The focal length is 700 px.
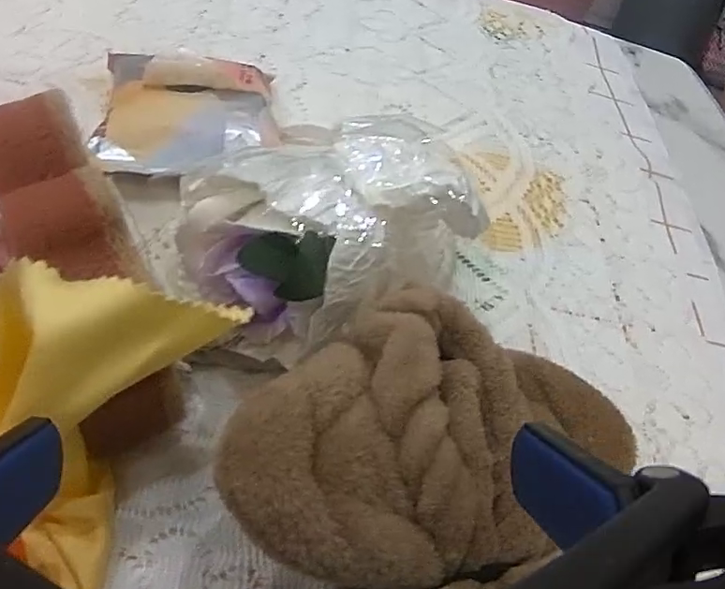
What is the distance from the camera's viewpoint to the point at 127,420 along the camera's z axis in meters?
0.19

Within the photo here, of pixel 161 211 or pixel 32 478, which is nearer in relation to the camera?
pixel 32 478

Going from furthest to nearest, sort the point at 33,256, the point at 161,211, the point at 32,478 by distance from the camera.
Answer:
the point at 161,211
the point at 33,256
the point at 32,478

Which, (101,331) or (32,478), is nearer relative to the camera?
(32,478)

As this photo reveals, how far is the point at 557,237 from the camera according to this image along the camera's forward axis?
0.33 meters

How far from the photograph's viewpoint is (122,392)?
0.18 metres

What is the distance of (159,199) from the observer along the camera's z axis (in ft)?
0.81

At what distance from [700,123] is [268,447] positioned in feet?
1.49

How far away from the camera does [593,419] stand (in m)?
0.20

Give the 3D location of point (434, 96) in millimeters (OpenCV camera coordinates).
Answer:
(42, -113, 393)

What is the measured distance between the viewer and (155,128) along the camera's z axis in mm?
256

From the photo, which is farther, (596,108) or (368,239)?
(596,108)

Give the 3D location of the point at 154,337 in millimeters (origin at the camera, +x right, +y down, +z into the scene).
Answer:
(-49, 10, 161)

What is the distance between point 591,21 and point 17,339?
1709mm

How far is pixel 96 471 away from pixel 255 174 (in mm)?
100

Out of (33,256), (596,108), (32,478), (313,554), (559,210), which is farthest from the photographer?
(596,108)

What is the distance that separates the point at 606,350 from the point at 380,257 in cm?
13.9

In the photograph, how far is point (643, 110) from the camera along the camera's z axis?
45.8cm

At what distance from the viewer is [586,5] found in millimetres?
1250

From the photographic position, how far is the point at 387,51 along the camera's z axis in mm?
422

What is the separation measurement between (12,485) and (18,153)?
126mm

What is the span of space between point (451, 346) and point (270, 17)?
30.6cm

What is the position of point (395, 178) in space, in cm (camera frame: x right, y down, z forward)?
(1.0, -3.5, 21.2)
